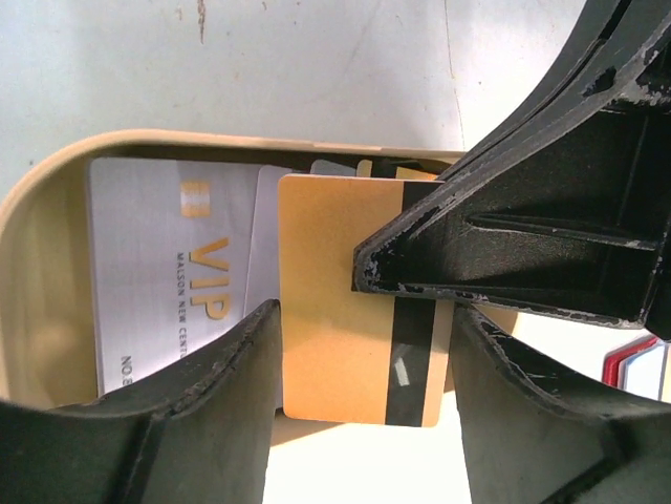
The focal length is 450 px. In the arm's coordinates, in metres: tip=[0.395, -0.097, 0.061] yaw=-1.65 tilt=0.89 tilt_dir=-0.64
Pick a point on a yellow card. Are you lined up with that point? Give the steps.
Yellow card: at (364, 340)
Spot straight below the gripper: (366, 307)
Error right in the picture ≈ -0.008 m
Error up in the picture ≈ -0.007 m
Picture right, in the arm's axes = (cos(yaw), sin(yaw)) = (cos(-1.65), sin(-1.65)) = (-0.079, -0.997)
Picture up, in the arm's axes = (-sin(yaw), cos(yaw)) = (0.997, -0.079)
Move = error right × picture right + error up × picture up = -0.008 × (-0.079, -0.997) + (-0.007) × (0.997, -0.079) = (-0.006, 0.009) m
New position = tip + move = (0.395, -0.097) + (-0.006, 0.009) = (0.389, -0.088) m
Length of the move = √((-0.006)² + 0.009²) = 0.011 m
Lined up (within 0.02 m)? 0.011 < 0.02, so yes
